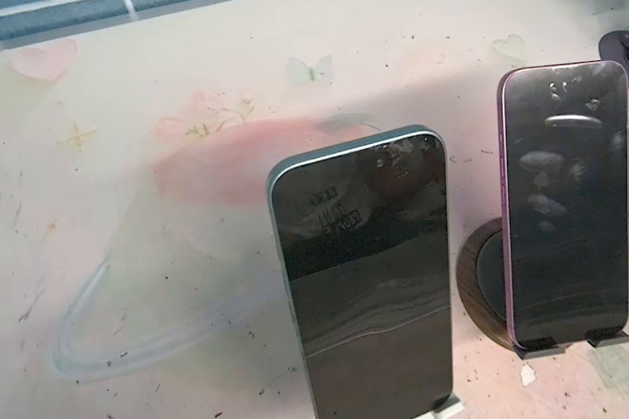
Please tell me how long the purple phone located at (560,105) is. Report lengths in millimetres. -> roughly 144 millimetres
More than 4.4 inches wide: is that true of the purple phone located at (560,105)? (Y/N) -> N
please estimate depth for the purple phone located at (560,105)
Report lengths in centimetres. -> roughly 25.2 centimetres
